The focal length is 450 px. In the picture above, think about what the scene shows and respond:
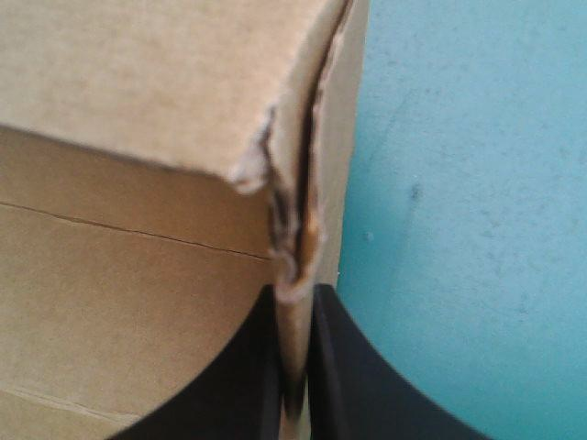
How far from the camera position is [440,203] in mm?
263

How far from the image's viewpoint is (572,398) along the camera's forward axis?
0.834ft

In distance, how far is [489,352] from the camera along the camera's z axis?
0.26m

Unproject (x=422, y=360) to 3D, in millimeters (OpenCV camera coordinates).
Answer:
(75, 94, 265)

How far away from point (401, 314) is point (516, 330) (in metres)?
0.06

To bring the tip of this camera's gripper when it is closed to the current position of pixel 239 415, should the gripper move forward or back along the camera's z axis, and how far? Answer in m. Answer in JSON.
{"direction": "back", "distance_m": 0.058}

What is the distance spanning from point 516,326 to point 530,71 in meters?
0.14

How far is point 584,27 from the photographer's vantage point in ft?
0.83

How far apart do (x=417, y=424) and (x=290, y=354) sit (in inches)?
1.28

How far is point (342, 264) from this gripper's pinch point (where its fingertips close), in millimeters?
151

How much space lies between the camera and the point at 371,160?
268 millimetres

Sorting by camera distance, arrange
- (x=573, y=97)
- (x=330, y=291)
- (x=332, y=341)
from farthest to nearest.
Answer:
(x=573, y=97)
(x=330, y=291)
(x=332, y=341)

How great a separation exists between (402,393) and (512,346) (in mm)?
220

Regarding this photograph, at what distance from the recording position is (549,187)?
255 millimetres

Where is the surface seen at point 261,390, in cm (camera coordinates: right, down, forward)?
(-0.5, 3.0, 7.2)

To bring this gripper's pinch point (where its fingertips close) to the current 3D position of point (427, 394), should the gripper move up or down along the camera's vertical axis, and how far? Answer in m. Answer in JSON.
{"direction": "down", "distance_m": 0.082}

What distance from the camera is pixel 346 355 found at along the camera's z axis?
3.32 inches

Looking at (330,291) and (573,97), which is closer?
(330,291)

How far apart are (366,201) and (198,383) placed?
205mm

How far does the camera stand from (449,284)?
0.26 metres

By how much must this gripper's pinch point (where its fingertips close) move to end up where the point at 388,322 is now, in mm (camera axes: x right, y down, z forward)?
(55, 40, 145)

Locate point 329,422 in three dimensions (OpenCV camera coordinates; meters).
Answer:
(0.005, 0.031, 0.063)

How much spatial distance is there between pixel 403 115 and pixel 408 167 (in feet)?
0.10

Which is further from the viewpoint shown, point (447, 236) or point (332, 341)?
point (447, 236)

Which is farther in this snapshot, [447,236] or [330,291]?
[447,236]

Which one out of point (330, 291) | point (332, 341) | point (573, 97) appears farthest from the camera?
point (573, 97)

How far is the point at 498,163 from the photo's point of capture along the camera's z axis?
0.849 ft
